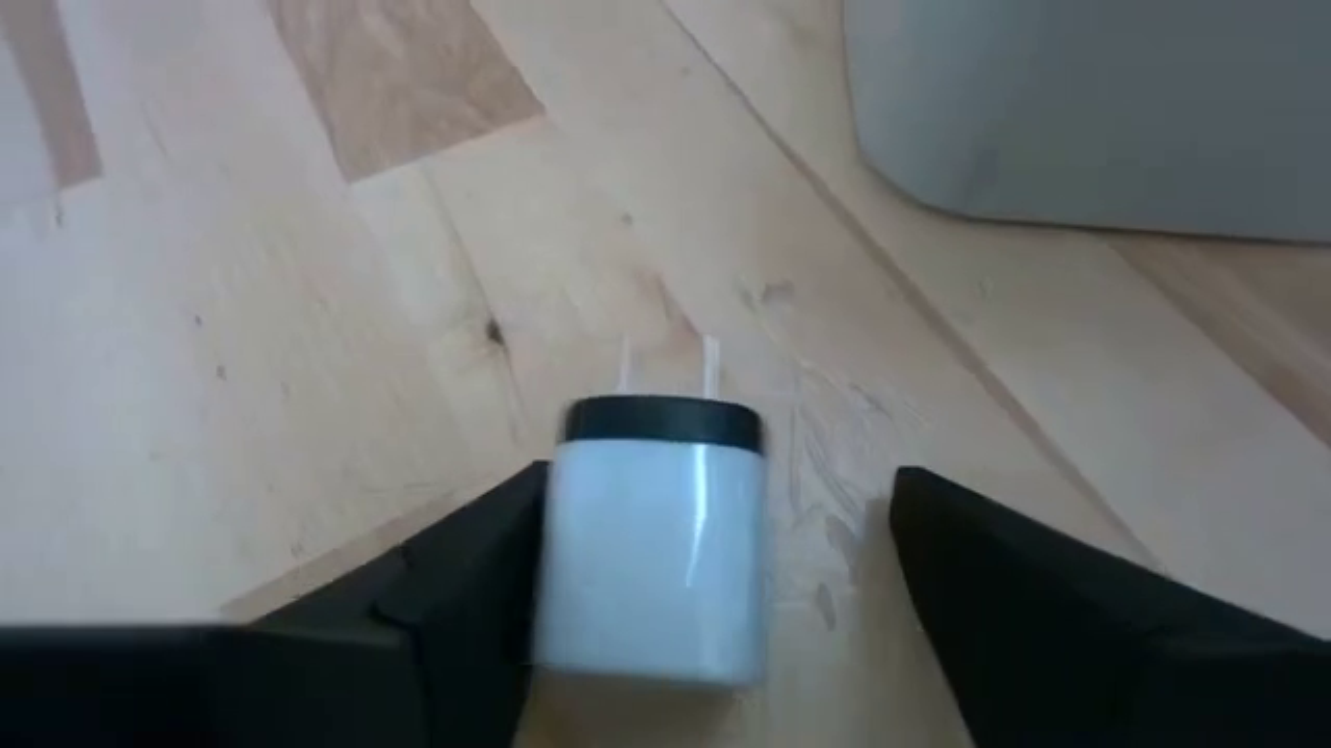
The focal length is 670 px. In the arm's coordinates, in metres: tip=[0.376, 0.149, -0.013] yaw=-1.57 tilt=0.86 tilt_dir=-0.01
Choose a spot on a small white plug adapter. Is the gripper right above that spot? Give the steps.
Small white plug adapter: pixel (649, 528)
Where the gripper would land: (730, 490)
Error right in the image ≈ -0.012 m
Error up in the image ≈ -0.014 m
Image right, in the arm's axes = (cos(yaw), sin(yaw)) = (cos(-1.57), sin(-1.57)) = (0.001, -1.000)
Image up, in the arm's axes = (-sin(yaw), cos(yaw)) = (1.000, 0.001)
Move = error right * image right + error up * image up = -0.012 * (0.001, -1.000) + (-0.014) * (1.000, 0.001) = (-0.014, 0.012) m
Goal = tip + move = (0.376, 0.149) + (-0.014, 0.012) = (0.362, 0.161) m
Length of the move = sqrt((-0.014)^2 + 0.012^2) = 0.018 m
Lined up (within 0.02 m)? 0.018 < 0.02, so yes
